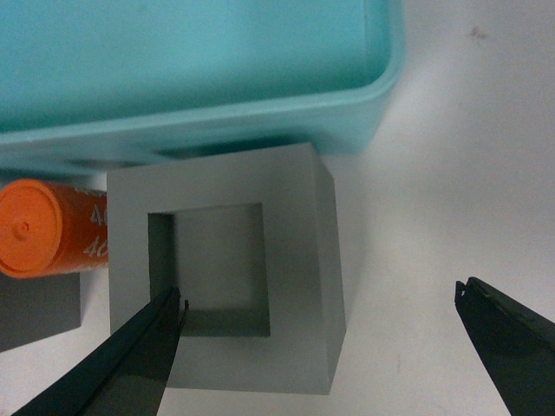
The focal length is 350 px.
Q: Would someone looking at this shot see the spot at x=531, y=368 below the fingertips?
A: Yes.
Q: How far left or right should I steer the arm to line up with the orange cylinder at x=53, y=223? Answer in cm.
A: Probably 11.2 centimetres to the left.
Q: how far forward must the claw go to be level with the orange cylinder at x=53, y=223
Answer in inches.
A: Looks like 2.3 inches.
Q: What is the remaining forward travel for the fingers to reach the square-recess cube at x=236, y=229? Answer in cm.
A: 5.2 centimetres forward.
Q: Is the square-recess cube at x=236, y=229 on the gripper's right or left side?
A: Confirmed: left.
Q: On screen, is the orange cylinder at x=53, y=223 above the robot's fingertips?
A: Yes.
